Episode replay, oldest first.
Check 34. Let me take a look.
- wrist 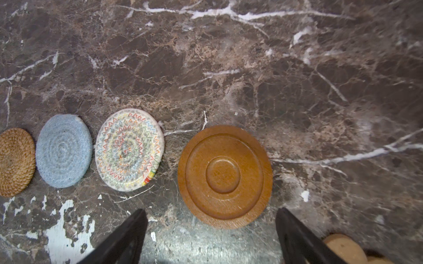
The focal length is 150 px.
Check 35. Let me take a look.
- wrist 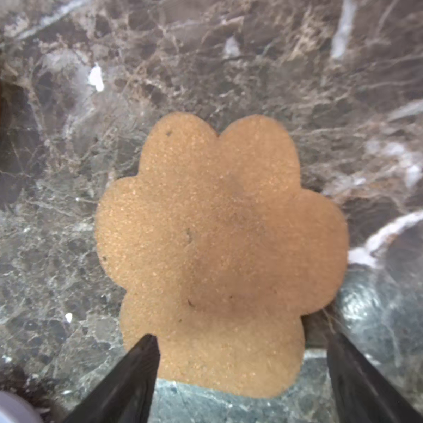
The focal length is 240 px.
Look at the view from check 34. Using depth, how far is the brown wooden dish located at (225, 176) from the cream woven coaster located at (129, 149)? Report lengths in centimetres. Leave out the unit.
13.4
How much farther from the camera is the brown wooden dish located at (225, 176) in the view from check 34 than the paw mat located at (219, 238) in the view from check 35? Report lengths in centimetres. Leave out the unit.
6.4
